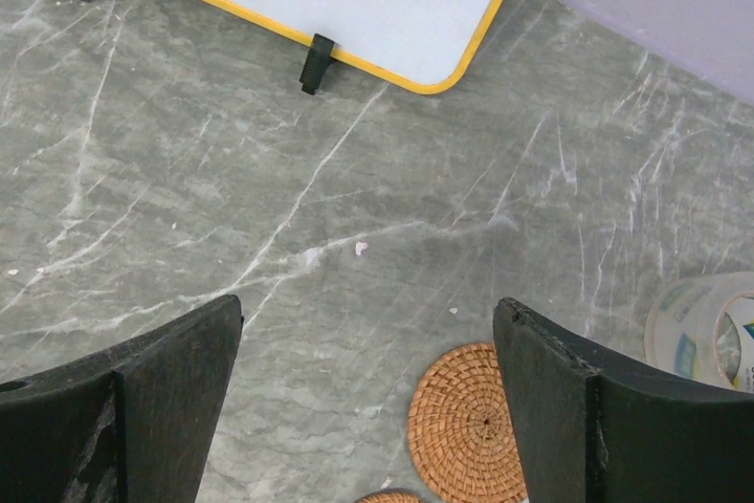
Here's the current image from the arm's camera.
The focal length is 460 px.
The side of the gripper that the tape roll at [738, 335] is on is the right.
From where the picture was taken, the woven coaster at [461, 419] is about 29.5 centimeters away.
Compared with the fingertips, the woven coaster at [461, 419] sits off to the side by 5.6 centimeters to the right.
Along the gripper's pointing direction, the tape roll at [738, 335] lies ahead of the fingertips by 10.0 centimeters.
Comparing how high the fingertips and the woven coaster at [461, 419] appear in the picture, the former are higher.
